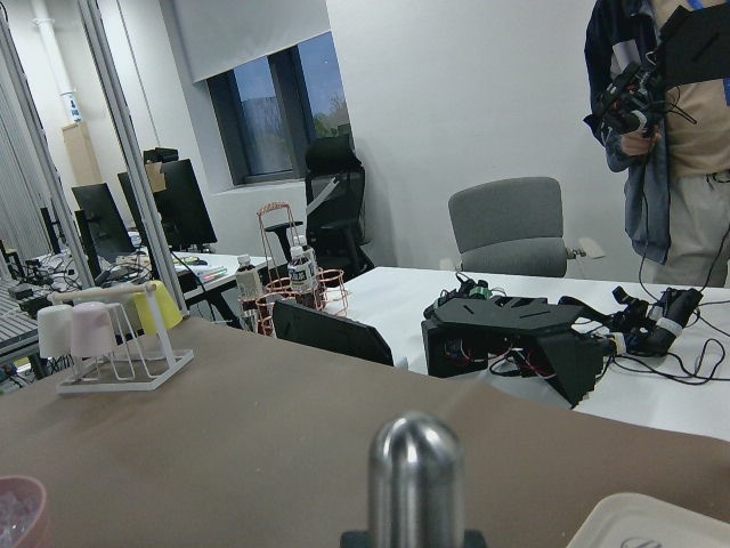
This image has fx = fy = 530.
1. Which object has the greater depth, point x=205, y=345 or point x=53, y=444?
point x=205, y=345
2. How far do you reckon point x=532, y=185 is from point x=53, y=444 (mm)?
1842 mm
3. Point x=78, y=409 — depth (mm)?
919 mm
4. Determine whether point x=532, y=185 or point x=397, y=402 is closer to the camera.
point x=397, y=402
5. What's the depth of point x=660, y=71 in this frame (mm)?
1012 mm
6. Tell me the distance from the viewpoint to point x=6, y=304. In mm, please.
2027 mm
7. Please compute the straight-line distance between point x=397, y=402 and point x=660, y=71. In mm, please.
822 mm
